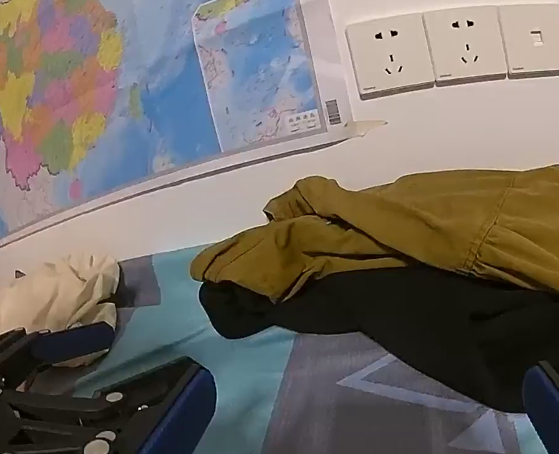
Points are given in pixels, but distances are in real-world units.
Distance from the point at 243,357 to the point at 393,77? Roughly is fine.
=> Approximately 335mm
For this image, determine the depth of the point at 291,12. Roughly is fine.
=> Approximately 400mm
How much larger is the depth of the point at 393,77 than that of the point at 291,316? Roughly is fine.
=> Approximately 56mm
